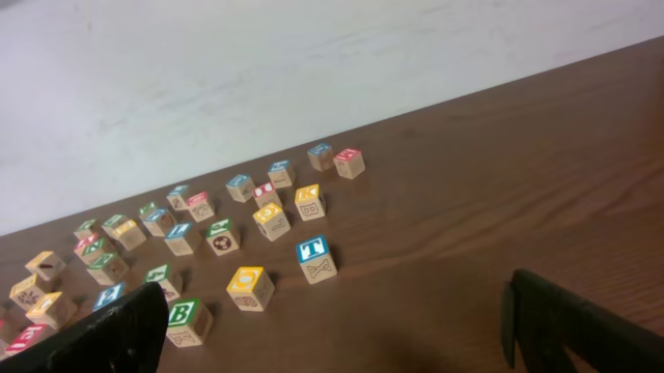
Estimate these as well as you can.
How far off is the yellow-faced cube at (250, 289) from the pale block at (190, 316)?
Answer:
around 58mm
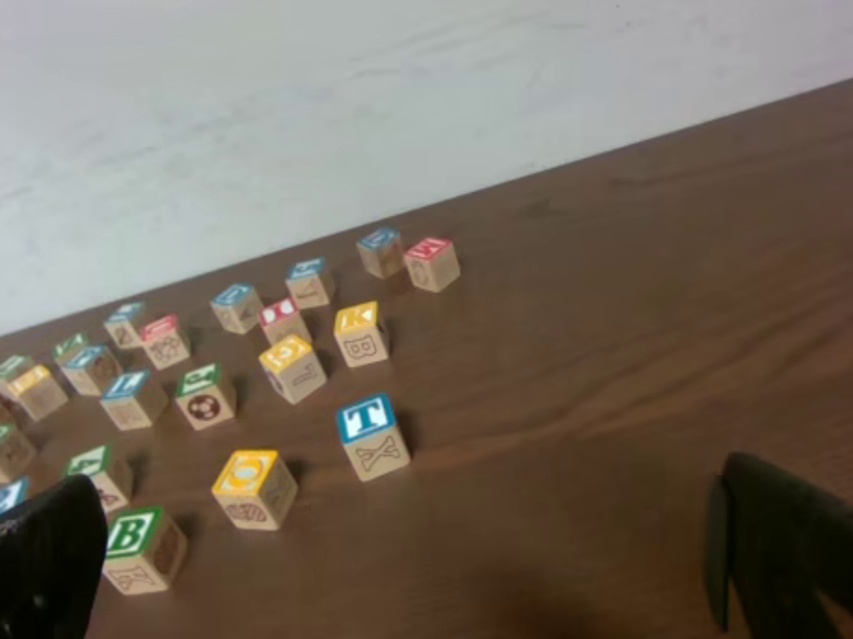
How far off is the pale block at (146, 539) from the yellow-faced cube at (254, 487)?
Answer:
around 59mm
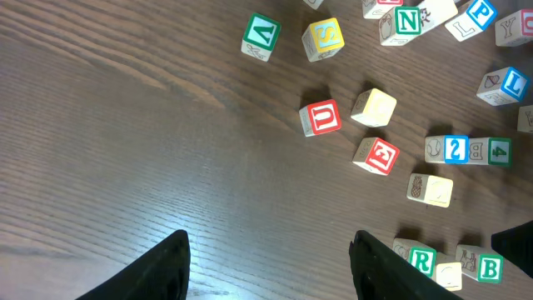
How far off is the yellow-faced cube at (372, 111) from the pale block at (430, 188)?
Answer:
around 103mm
